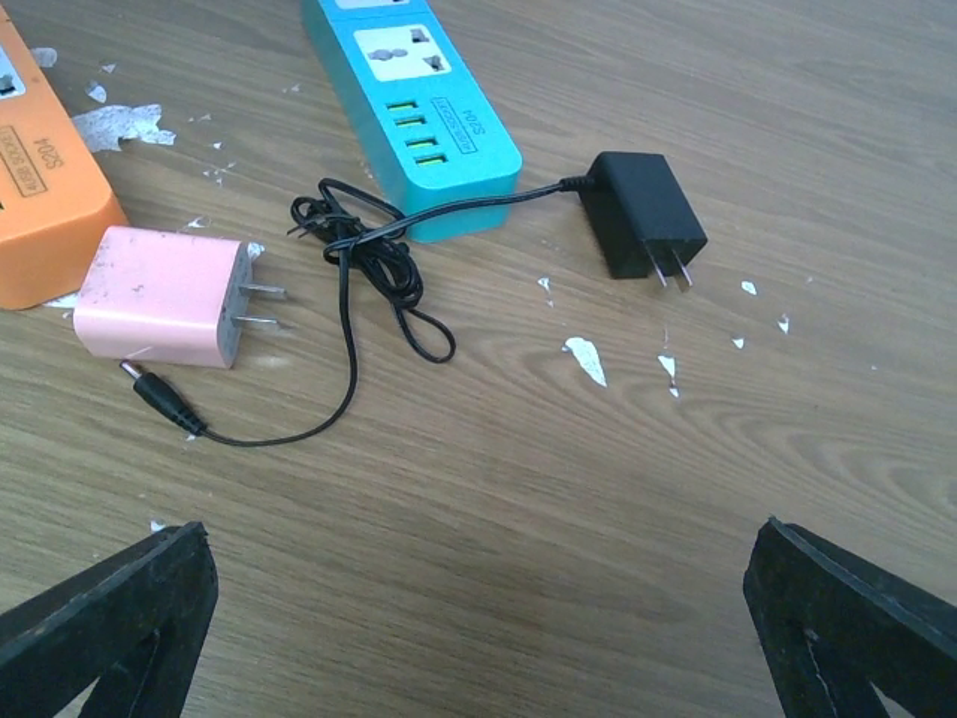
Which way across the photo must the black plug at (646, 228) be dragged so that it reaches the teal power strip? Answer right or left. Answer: left
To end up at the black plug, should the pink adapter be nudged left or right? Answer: right
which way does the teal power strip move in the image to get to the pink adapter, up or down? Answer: down
